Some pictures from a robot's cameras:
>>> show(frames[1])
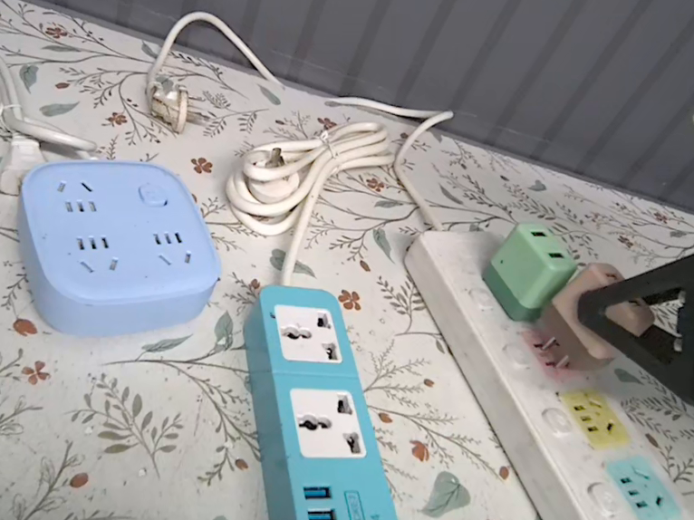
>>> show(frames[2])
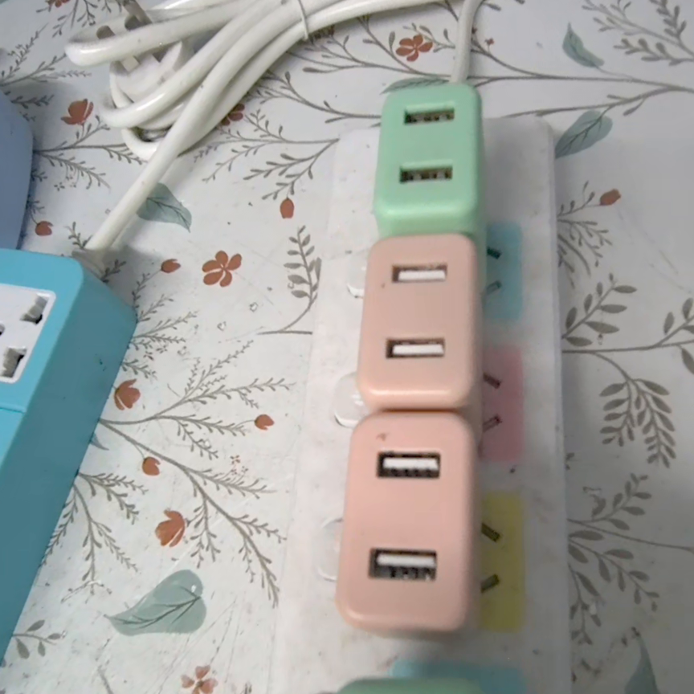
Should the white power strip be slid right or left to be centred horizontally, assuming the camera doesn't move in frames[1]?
left
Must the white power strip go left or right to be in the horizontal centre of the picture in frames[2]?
left
